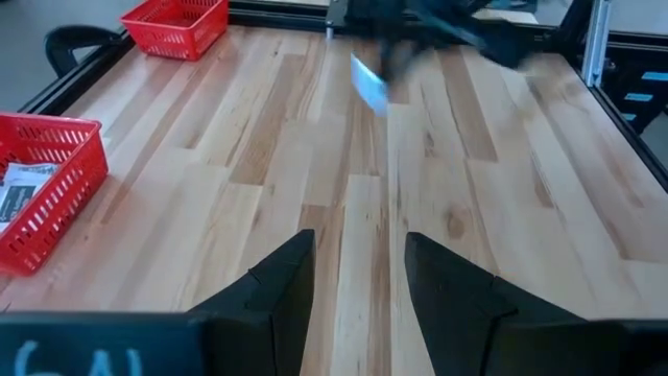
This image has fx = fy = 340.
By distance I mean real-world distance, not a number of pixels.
point [264, 307] ↔ point [598, 222] distance:
39.6 centimeters
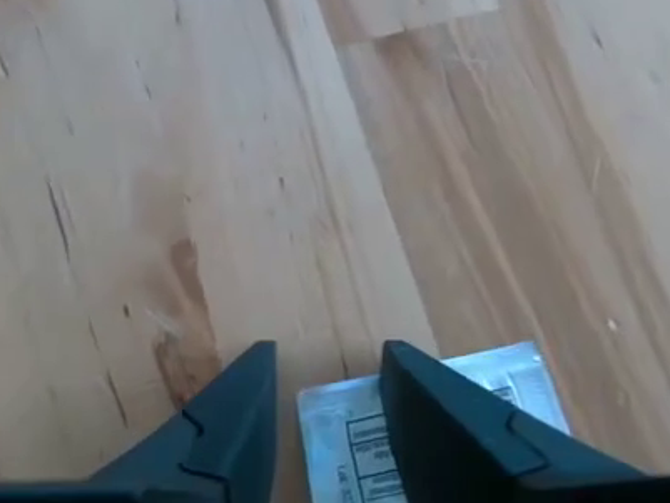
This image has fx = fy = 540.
point [34, 251] ↔ point [313, 428] distance:
6.4 centimeters
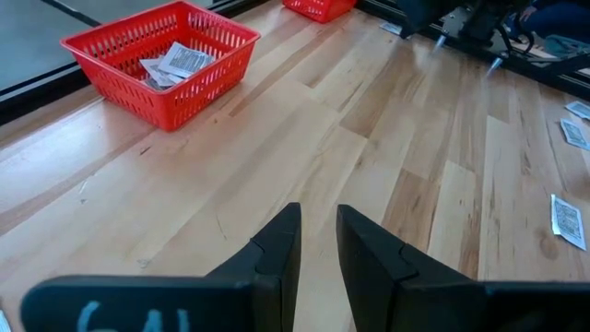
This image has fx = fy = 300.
point [378, 107] ↔ point [348, 237] distance:
32.2 centimeters
